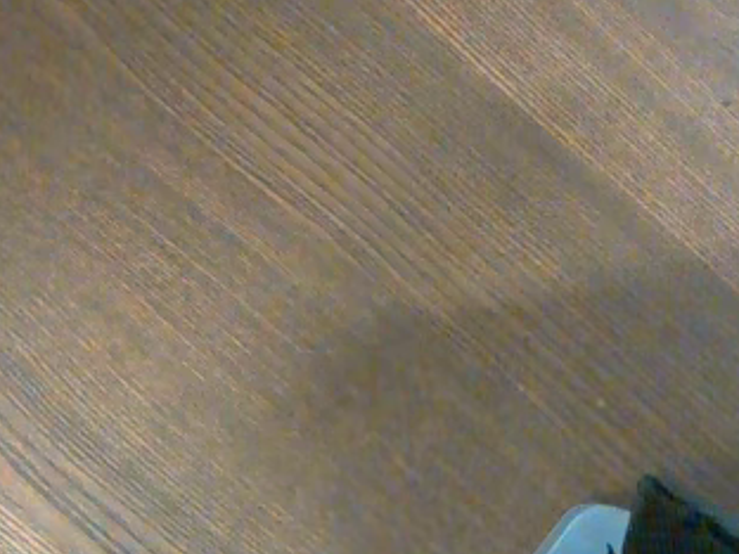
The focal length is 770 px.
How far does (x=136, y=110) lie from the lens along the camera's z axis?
0.330m

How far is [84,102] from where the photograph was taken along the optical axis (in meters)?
0.325

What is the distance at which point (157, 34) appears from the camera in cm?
33.3

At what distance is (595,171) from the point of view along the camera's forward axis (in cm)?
37.3

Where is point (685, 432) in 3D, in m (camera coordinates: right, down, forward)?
(0.142, 0.071, 0.376)

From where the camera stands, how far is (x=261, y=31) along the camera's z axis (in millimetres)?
343

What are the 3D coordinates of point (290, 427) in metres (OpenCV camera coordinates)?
(-0.036, 0.066, 0.338)

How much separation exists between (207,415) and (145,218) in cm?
9.0

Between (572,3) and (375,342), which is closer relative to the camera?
(375,342)

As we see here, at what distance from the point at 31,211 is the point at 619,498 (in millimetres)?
292

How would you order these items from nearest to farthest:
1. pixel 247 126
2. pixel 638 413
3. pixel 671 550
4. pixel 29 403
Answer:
pixel 671 550, pixel 29 403, pixel 247 126, pixel 638 413

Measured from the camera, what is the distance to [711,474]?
1.238ft

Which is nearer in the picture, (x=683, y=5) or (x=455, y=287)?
(x=455, y=287)

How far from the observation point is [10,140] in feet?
1.042

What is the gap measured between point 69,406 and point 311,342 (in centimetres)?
10.8

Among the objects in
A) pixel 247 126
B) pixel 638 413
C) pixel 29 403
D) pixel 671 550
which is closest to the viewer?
pixel 671 550

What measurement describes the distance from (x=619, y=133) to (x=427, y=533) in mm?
204

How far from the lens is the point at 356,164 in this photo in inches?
13.77

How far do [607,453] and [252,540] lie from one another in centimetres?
16.4

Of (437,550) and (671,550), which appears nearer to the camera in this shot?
(671,550)

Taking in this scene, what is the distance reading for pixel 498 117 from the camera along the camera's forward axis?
1.196 ft

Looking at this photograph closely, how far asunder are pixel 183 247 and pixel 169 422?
3.01 inches

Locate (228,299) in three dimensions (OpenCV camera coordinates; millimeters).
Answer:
(-63, 10, 335)
